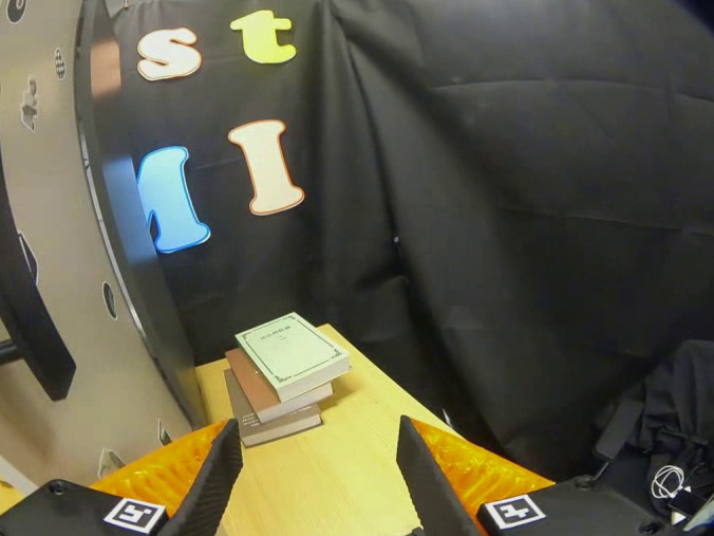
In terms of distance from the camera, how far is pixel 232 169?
2.737 ft

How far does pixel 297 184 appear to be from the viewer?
0.938m

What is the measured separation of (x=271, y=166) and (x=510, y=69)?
707 mm

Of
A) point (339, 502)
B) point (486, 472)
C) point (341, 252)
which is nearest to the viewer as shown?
point (486, 472)

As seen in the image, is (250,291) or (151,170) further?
(250,291)

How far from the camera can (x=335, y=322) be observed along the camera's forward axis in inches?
42.72

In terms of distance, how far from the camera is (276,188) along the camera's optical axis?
909 millimetres

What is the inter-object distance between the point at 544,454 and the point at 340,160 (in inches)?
47.11

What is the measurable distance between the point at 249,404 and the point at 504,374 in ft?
2.192

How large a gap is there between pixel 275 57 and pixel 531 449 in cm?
157.8

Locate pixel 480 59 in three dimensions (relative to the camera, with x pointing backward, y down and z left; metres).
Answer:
(-0.639, -0.581, -0.322)

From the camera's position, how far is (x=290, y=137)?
899mm

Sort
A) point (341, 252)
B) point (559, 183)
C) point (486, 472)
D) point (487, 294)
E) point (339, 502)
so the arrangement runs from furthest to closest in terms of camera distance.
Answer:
point (341, 252)
point (487, 294)
point (559, 183)
point (339, 502)
point (486, 472)

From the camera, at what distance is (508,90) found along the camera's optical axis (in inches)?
24.77

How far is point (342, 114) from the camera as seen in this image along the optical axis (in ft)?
2.974

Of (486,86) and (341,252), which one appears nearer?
(486,86)

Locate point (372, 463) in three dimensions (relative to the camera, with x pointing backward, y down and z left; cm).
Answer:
(-53.9, 41.7, -4.1)

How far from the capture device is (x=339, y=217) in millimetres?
987

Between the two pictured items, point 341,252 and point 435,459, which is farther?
point 341,252

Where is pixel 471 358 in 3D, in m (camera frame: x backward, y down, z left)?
(-0.874, 0.281, -0.327)

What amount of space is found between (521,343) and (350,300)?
0.539 meters

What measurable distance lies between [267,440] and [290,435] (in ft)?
0.171

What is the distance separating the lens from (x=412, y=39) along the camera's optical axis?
0.719 m
